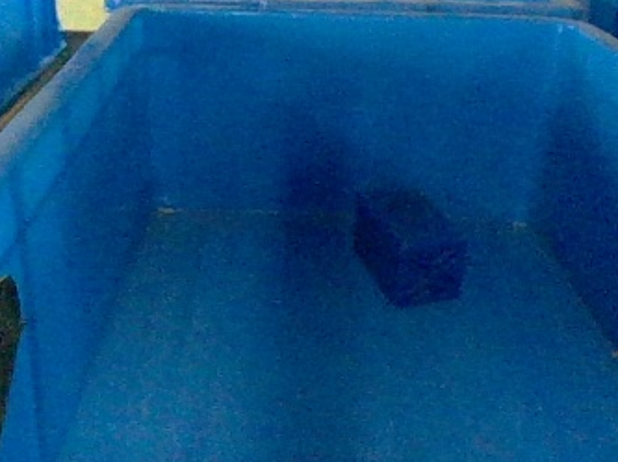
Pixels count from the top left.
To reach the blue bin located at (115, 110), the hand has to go left.
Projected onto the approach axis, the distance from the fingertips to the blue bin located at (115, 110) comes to 31.3 centimeters.
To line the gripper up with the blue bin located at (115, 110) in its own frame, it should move 9.3 centimeters left and 13.5 centimeters down.
